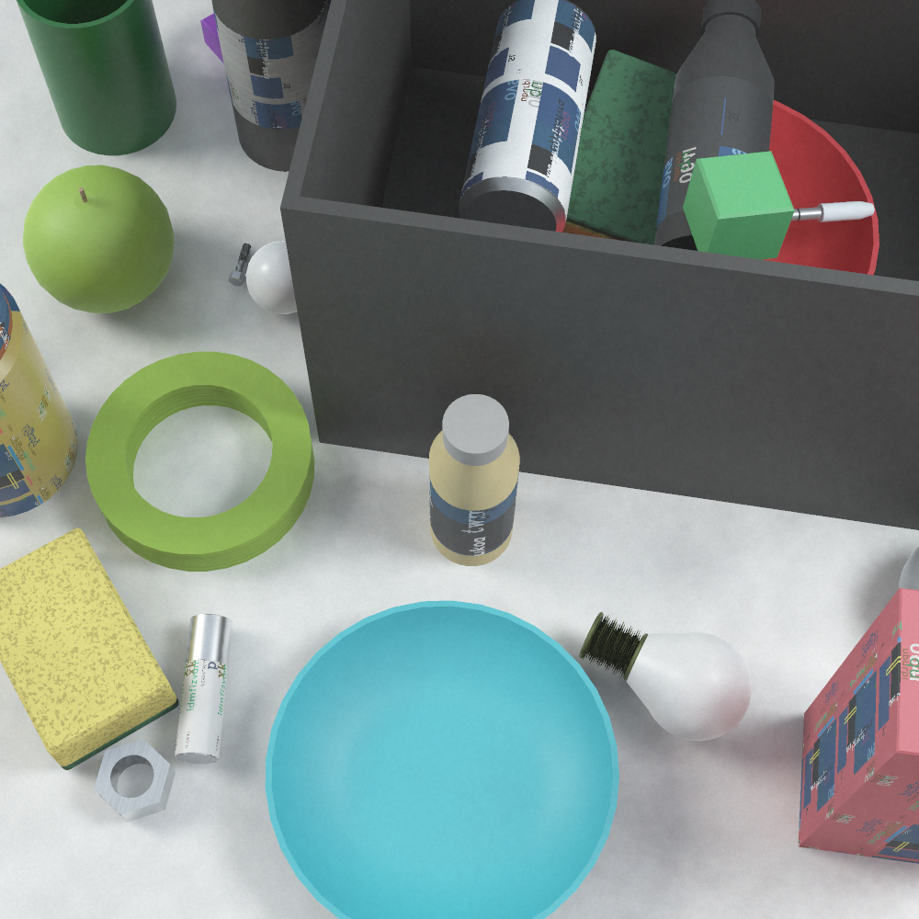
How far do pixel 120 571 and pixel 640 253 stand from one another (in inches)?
13.11

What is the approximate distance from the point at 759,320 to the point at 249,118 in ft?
1.15

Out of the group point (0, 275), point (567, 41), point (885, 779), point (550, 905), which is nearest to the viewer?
point (885, 779)

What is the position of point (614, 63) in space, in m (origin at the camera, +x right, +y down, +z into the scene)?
(0.081, -0.208, 0.817)

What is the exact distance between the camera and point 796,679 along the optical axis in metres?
0.78

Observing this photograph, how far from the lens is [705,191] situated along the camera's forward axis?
692 millimetres

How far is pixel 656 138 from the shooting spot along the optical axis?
31.80 inches

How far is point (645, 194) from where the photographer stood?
0.80 m

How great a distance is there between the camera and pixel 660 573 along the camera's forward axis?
31.54 inches

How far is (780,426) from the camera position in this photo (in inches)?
28.89

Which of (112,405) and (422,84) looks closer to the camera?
(112,405)

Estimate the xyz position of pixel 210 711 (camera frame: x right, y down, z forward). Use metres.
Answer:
(-0.120, 0.121, 0.749)

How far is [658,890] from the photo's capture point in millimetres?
734

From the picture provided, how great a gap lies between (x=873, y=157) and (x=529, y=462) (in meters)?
0.29

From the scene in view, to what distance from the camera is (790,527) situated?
2.667 feet

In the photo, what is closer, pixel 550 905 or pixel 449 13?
pixel 550 905

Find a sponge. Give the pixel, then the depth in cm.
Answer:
[76,652], 74.5 cm

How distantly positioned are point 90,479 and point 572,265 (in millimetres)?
297
